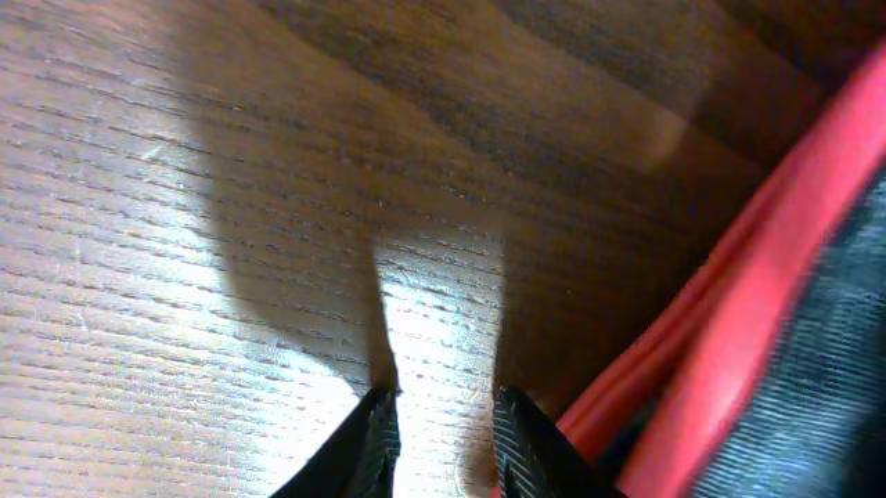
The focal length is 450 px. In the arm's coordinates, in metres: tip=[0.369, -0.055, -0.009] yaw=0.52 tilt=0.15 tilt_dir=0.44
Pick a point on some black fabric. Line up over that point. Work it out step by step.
Black fabric: at (805, 447)
Where the gripper would land: (440, 400)
Gap right in the image ≈ 0.081 m
Gap up in the image ≈ -0.012 m
Image right, in the arm's axes = (cos(yaw), sin(yaw)) = (cos(0.52), sin(0.52)) = (0.868, 0.497)
Image up, in the arm's axes = (-sin(yaw), cos(yaw)) = (-0.497, 0.868)
Move = gap right × image right + gap up × image up = 0.081 × (0.868, 0.497) + (-0.012) × (-0.497, 0.868) = (0.076, 0.030) m
New position = tip + move = (0.369, -0.055) + (0.076, 0.030) = (0.445, -0.025) m
Distance to move = √(0.076² + 0.030²) = 0.082 m
Lined up before the move (within 0.02 m)? 0.082 ≥ 0.02, so no
